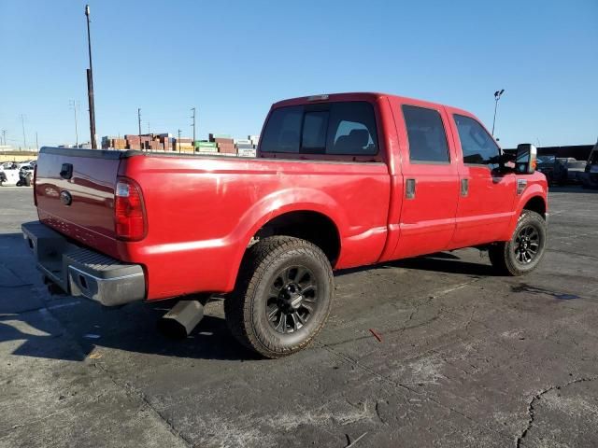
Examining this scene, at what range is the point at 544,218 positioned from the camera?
230 inches

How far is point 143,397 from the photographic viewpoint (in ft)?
8.87

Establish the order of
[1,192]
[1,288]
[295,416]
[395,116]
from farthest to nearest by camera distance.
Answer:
[1,192] → [1,288] → [395,116] → [295,416]

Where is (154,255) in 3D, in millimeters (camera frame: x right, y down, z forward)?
(-824, 179, 2588)

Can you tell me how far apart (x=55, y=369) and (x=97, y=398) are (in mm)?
575

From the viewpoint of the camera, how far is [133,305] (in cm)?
431

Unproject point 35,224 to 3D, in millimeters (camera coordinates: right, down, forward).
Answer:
(-2209, 4, 3809)

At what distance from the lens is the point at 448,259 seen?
6.53m

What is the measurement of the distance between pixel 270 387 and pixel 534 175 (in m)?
4.37

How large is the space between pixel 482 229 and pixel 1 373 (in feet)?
14.6

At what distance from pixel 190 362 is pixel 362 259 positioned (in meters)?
1.58

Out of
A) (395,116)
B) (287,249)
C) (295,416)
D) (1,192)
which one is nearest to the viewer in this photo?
(295,416)

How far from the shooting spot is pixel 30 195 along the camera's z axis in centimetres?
1762

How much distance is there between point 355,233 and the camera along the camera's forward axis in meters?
3.61

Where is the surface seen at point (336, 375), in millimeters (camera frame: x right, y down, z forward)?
(249, 999, 2984)

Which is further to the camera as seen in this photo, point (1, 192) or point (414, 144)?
point (1, 192)

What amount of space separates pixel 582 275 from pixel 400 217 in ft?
11.0

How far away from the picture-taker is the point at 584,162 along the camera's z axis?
2720cm

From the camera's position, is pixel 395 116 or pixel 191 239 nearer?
pixel 191 239

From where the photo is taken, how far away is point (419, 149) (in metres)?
4.14

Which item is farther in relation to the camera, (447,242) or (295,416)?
(447,242)

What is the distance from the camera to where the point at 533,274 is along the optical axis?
577 centimetres

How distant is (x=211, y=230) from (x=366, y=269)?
3.33 metres
